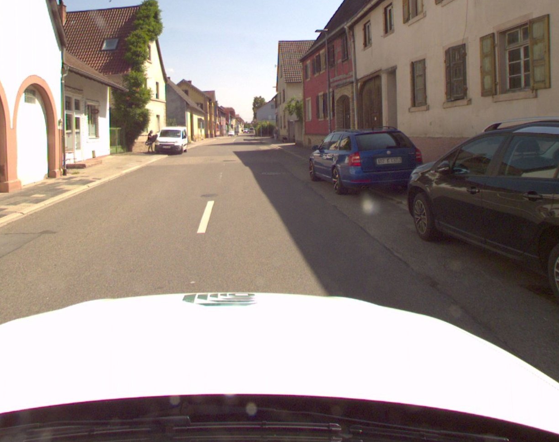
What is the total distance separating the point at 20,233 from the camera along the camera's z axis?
21.7 ft

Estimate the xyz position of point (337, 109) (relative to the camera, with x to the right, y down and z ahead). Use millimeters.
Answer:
(2851, -5660, 22860)

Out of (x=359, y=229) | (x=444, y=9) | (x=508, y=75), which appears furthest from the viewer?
(x=444, y=9)

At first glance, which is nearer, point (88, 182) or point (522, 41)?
point (522, 41)

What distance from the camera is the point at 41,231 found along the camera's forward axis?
6.58 m

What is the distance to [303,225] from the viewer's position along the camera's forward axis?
7124 millimetres

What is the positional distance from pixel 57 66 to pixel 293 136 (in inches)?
1156

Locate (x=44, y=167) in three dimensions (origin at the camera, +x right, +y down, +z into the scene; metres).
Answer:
(-7.64, -1.59, 13.36)

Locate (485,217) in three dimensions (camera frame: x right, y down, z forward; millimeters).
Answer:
(2009, -84, 4906)

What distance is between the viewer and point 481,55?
10721 millimetres

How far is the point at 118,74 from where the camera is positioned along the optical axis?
2755 cm

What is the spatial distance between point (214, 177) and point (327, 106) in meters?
13.6

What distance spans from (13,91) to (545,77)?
12.2m

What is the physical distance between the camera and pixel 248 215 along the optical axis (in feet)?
25.4

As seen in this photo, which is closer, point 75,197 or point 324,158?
point 75,197

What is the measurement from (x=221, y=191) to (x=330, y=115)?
14.2 m

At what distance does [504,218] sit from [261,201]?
517cm

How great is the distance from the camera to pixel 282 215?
7808 millimetres

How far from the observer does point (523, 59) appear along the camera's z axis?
9.68m

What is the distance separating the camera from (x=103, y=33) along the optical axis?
29.0 m

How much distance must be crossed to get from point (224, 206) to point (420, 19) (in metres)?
9.30

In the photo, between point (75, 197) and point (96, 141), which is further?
point (96, 141)

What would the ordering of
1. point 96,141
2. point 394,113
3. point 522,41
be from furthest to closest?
point 96,141 > point 394,113 > point 522,41
